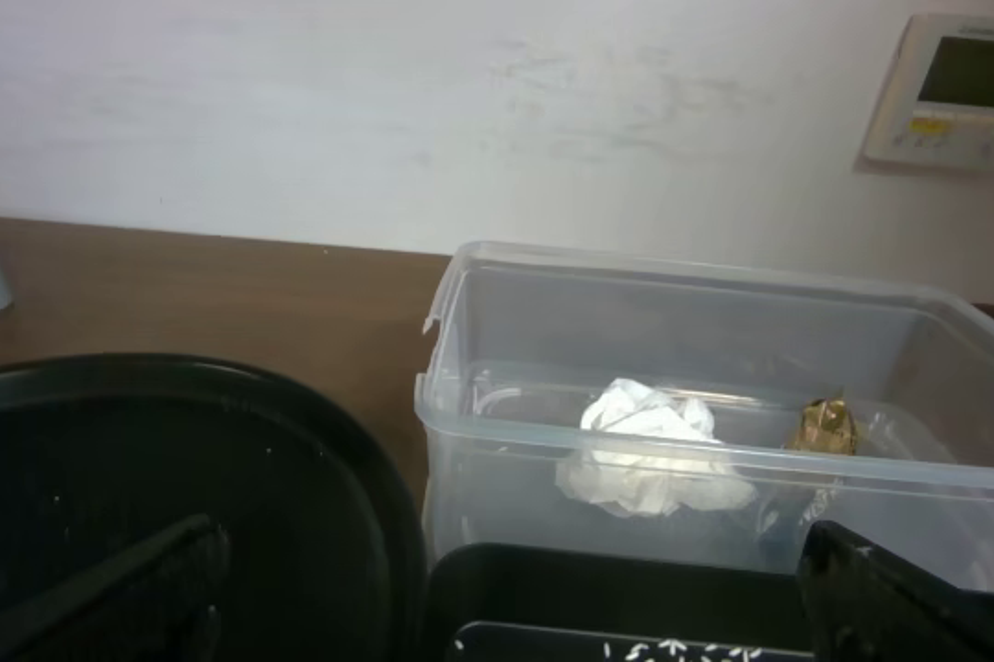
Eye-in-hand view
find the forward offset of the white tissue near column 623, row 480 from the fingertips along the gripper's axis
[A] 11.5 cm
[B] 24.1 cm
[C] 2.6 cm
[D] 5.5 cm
A
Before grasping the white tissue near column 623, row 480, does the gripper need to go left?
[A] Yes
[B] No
B
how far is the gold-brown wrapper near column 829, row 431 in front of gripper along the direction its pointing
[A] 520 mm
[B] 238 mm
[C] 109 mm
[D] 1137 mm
B
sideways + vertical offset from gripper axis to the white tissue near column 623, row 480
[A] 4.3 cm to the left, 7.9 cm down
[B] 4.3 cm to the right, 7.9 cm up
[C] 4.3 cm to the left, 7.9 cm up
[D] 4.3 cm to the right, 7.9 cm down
D
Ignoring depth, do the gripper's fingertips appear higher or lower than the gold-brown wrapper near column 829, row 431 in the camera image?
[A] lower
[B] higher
A
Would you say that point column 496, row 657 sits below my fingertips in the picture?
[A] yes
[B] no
A
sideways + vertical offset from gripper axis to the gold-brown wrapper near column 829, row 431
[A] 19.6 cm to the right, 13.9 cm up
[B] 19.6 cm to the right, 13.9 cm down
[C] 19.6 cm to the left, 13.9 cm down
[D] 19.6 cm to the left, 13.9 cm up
B
